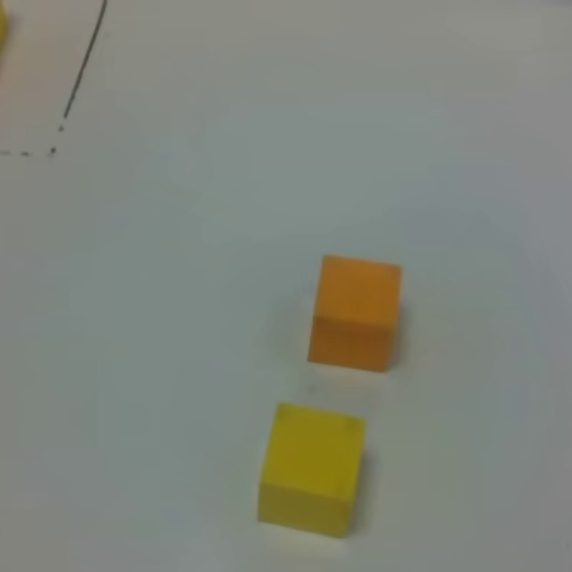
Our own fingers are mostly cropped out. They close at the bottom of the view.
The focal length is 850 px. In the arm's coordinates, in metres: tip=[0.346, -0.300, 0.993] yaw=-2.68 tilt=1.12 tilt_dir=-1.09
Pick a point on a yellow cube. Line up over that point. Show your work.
Yellow cube: at (313, 461)
Spot straight below the gripper: below the image
Offset right in the image: about 0.024 m
Offset up in the image: about 0.142 m
Image right, in the arm's axes = (cos(yaw), sin(yaw)) = (cos(-2.68), sin(-2.68)) = (-0.895, -0.445)
Image up, in the arm's axes = (-sin(yaw), cos(yaw)) = (0.445, -0.895)
Move = offset right * image right + offset up * image up = 0.024 * (-0.895, -0.445) + 0.142 * (0.445, -0.895) = (0.042, -0.138) m
New position = tip + move = (0.346, -0.300) + (0.042, -0.138) = (0.388, -0.438) m
Length of the move = sqrt(0.042^2 + (-0.138)^2) = 0.144 m
Lined up before moving (within 0.02 m)? 0.144 >= 0.02, so no
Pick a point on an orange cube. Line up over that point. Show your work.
Orange cube: at (356, 304)
Spot straight below the gripper: below the image
Offset right in the image: about 0.051 m
Offset up in the image: about 0.228 m
Image right, in the arm's axes = (cos(yaw), sin(yaw)) = (cos(-2.68), sin(-2.68)) = (-0.895, -0.445)
Image up, in the arm's axes = (-sin(yaw), cos(yaw)) = (0.445, -0.895)
Move = offset right * image right + offset up * image up = 0.051 * (-0.895, -0.445) + 0.228 * (0.445, -0.895) = (0.056, -0.227) m
New position = tip + move = (0.346, -0.300) + (0.056, -0.227) = (0.402, -0.527) m
Length of the move = sqrt(0.056^2 + (-0.227)^2) = 0.234 m
Lined up before moving (within 0.02 m)? 0.234 >= 0.02, so no
